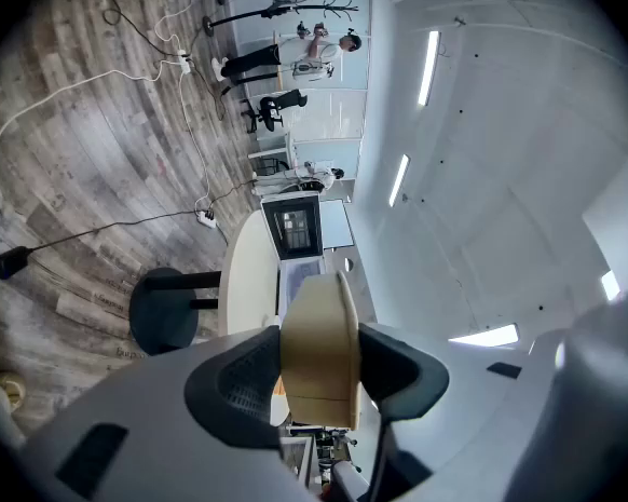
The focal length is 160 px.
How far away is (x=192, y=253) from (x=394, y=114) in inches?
180.72

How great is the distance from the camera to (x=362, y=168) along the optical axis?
3.925m

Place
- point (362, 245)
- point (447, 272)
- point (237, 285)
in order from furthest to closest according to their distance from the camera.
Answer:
point (362, 245) → point (447, 272) → point (237, 285)

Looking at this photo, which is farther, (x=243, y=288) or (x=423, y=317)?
(x=423, y=317)

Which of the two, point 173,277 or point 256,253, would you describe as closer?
point 256,253

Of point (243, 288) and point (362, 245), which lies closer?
point (243, 288)

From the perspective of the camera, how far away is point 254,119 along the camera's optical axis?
2.393 m

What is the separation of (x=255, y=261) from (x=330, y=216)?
115.75 inches

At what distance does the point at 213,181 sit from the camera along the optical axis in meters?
1.426

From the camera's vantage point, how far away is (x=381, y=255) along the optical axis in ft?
13.334

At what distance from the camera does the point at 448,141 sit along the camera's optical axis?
2.233 m

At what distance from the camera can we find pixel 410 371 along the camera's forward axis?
0.165ft

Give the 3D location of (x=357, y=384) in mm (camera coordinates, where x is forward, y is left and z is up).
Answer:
(78, -25, -78)

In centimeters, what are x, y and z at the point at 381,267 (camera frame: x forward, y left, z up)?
(388.9, -168.5, -41.1)

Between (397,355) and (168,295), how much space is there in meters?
1.157

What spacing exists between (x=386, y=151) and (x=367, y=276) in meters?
3.243

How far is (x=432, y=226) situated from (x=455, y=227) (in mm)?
652

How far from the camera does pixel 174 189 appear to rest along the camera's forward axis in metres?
0.899

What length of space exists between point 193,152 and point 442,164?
13.287ft

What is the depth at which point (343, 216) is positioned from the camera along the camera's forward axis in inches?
131.15

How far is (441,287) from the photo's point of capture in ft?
9.311

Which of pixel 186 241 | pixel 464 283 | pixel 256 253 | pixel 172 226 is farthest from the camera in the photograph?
pixel 464 283

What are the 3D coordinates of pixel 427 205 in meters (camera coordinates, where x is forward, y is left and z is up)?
(3.221, -2.620, 1.033)
